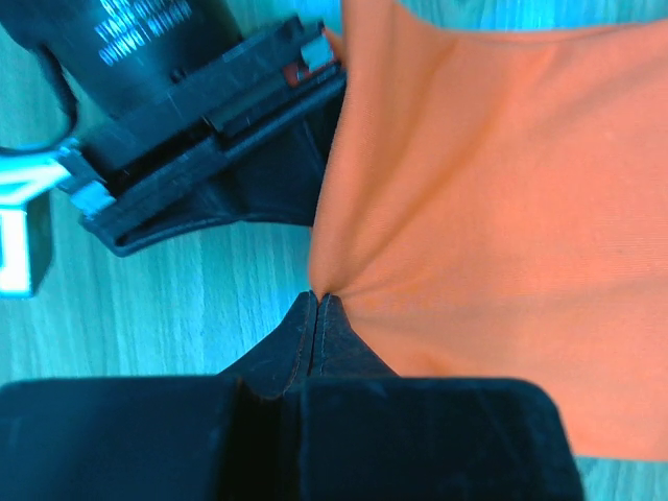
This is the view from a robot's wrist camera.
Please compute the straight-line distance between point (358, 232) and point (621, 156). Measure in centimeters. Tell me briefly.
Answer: Going straight from point (358, 232) to point (621, 156) covers 13.4 centimeters.
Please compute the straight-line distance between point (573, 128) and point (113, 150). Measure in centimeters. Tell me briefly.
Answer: Going straight from point (573, 128) to point (113, 150) covers 19.6 centimeters.
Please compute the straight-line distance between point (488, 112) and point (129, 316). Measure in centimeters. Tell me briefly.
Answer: Going straight from point (488, 112) to point (129, 316) covers 22.2 centimeters.
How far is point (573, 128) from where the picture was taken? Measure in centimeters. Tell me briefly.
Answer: The camera is separated from point (573, 128) by 19.3 centimeters.
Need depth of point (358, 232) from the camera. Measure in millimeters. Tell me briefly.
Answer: In camera coordinates, point (358, 232) has a depth of 178 millimeters.
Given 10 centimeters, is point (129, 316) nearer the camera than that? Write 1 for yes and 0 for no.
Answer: 0
